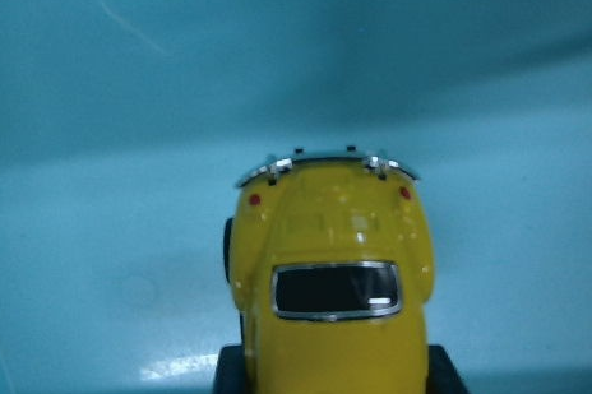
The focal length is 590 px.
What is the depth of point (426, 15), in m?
0.18
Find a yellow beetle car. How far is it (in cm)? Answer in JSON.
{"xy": [329, 249], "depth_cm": 12.8}
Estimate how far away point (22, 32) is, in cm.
19.4
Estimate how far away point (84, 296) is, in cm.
22.3
